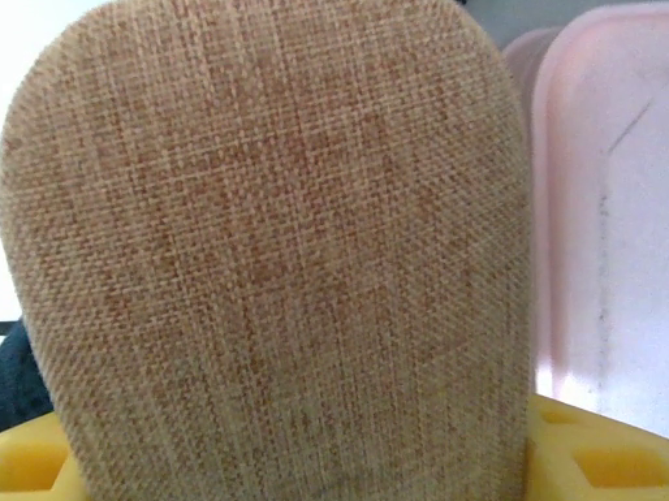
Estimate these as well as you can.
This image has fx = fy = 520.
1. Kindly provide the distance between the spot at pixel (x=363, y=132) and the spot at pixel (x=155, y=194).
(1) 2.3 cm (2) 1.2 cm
(1) 2.3 cm
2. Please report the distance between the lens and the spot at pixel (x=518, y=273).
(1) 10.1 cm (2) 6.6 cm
(2) 6.6 cm
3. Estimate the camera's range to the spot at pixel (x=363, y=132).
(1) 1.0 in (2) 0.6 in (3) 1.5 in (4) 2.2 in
(4) 2.2 in
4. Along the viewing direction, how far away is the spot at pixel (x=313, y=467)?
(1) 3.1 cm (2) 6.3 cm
(2) 6.3 cm
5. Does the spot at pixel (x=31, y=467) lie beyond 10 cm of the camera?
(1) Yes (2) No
(2) No
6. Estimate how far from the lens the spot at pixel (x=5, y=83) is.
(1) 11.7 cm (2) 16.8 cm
(1) 11.7 cm
